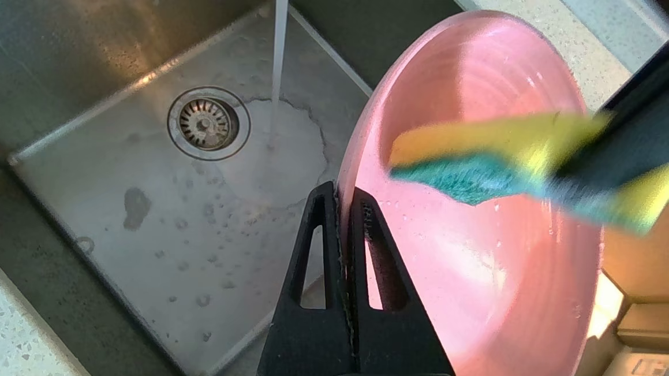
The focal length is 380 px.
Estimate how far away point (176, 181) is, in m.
0.520
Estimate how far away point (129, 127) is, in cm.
52.9
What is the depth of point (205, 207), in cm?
51.7
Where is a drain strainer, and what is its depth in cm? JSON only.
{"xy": [208, 123], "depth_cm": 55.2}
